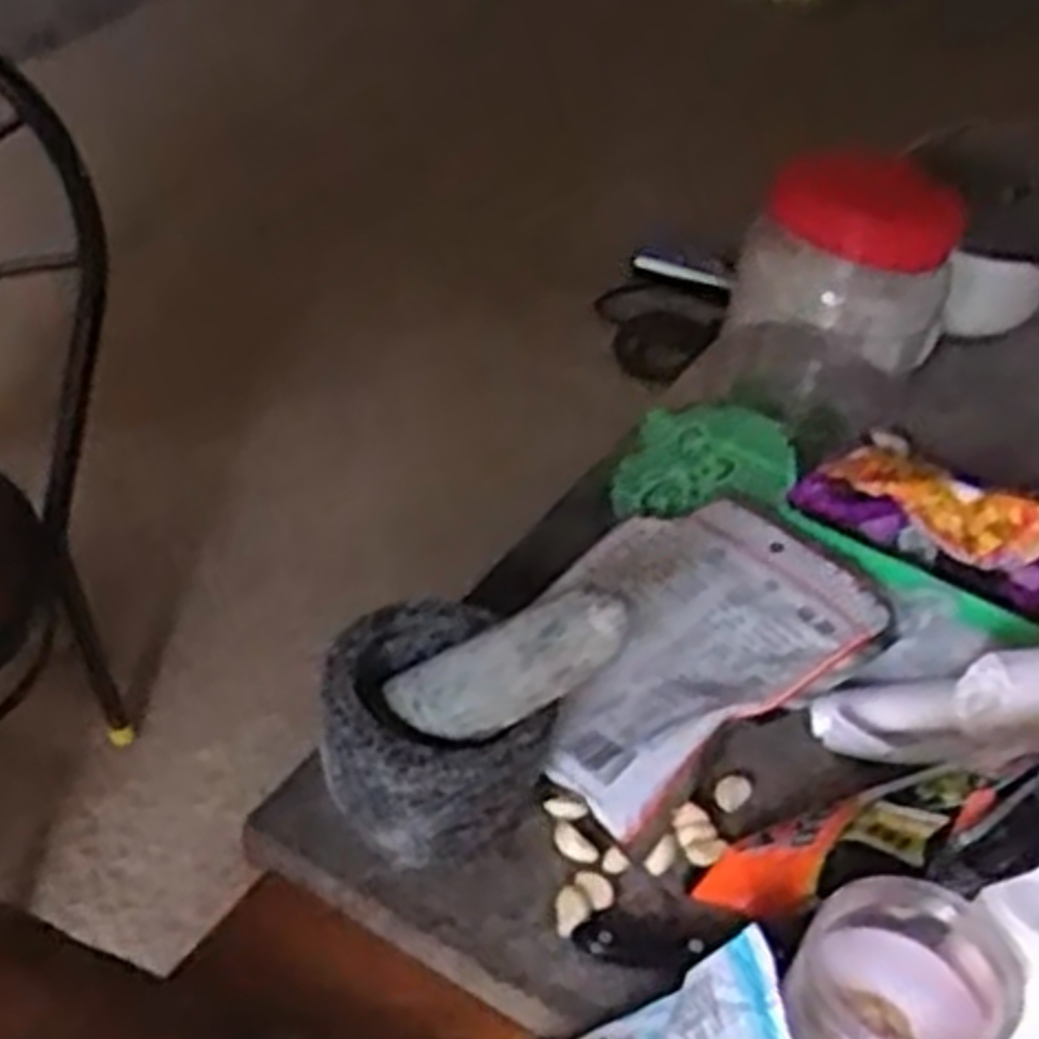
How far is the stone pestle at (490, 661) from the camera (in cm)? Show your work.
Opposite edges: (399, 722), (628, 607)
True size ≈ 11.4 cm
Size in the image = √((628 − 399)² + (722 − 607)²) = 256 px
Focal length ≈ 1500 px
Depth = focal length × true size / size in the image = 1500 × 11.4 / 256 = 66.8 cm
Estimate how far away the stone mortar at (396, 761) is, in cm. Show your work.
Opposite edges: (425, 598), (425, 869)
True size ≈ 13.1 cm
Size in the image = 869 − 598 = 271 px
Depth = focal length × true size / size in the image = 1500 × 13.1 / 271 = 72.5 cm
